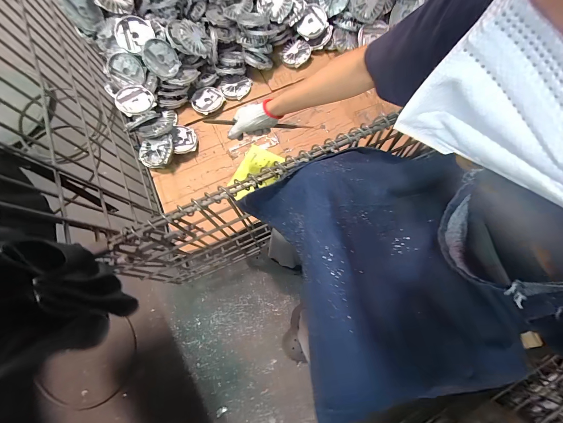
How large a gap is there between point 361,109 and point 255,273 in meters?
0.669

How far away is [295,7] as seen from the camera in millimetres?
820

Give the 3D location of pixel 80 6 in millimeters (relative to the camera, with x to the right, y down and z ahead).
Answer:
(-646, -658, 776)

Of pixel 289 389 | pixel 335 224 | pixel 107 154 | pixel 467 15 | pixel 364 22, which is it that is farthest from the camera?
pixel 364 22

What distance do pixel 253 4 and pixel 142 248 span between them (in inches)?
35.84

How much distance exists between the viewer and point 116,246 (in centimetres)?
38.7

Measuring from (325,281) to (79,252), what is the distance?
1.197ft

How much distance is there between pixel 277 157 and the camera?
800 millimetres

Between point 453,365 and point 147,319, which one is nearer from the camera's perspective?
point 453,365

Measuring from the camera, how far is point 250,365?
760 mm

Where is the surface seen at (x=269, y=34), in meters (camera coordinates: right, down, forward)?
(-0.039, -0.592, 0.807)

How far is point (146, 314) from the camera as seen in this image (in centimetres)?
80.5

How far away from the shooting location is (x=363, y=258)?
37.5 cm

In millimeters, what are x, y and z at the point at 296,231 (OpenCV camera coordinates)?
(27, 35, 427)

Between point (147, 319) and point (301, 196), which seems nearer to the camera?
point (301, 196)

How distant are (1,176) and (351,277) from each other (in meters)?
0.512

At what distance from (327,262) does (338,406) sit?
184 millimetres

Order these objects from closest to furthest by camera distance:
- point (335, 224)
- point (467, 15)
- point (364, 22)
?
point (467, 15), point (335, 224), point (364, 22)

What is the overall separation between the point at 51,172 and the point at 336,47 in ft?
2.991

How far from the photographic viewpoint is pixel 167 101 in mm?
833

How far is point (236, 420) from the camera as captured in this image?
721 mm

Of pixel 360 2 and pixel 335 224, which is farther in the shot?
pixel 360 2

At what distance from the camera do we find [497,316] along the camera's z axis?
413mm
